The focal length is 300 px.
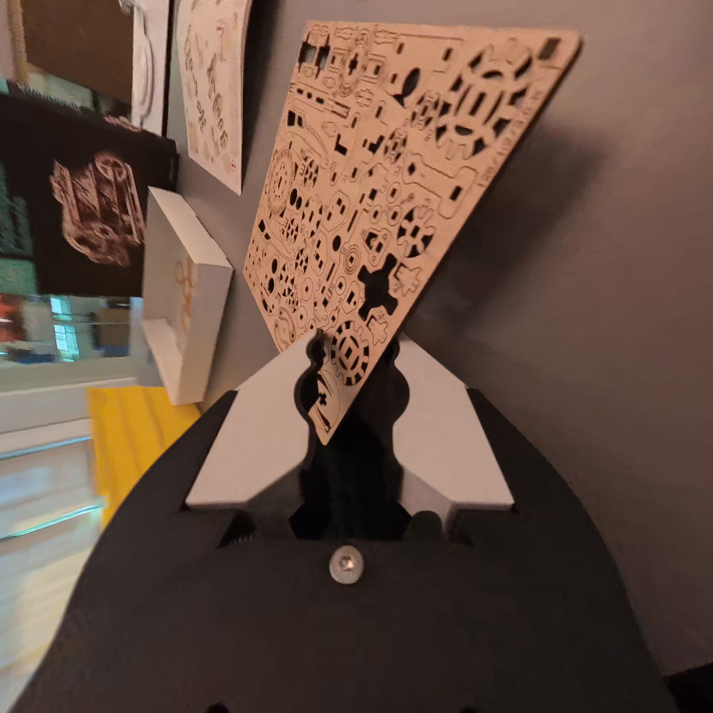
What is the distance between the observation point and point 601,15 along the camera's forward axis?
0.09 meters

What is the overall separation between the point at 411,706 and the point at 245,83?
13.28 inches

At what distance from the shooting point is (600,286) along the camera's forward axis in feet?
0.31

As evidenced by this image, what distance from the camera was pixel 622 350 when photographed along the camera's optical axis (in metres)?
0.09

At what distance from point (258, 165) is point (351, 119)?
130mm

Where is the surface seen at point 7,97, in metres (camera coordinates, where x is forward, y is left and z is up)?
(0.255, 0.297, 0.221)

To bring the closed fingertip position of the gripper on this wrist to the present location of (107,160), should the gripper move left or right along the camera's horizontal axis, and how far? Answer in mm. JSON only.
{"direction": "left", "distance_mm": 261}

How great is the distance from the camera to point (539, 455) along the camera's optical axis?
0.07 meters

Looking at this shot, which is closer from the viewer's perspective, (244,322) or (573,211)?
(573,211)

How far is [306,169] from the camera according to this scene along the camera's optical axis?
162 mm

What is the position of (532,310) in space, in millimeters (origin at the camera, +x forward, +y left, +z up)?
(109, -64, 17)

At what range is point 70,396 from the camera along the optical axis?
104.76 inches

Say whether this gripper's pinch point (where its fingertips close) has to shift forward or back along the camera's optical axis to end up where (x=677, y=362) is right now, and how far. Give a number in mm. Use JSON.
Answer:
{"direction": "back", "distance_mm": 68}

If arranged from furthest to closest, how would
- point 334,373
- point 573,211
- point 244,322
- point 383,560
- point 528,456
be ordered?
point 244,322 → point 334,373 → point 573,211 → point 528,456 → point 383,560

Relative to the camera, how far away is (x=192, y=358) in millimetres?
315

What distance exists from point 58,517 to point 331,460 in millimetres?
3255

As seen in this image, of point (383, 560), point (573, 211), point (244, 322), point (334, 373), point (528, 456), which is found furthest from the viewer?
point (244, 322)

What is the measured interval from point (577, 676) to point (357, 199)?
14.9 centimetres

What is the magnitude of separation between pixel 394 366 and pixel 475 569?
6.5 cm

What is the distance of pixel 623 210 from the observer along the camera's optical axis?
0.293 feet

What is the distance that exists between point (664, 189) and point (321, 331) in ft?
0.39

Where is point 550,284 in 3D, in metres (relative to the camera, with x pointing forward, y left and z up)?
(0.104, -0.067, 0.025)

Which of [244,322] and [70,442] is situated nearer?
[244,322]

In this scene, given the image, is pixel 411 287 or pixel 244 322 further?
pixel 244 322

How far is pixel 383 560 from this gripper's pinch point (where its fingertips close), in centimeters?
11.3

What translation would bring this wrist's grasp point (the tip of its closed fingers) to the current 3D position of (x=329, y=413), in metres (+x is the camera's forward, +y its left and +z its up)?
(0.001, 0.013, -0.044)

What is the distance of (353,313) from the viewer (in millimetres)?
136
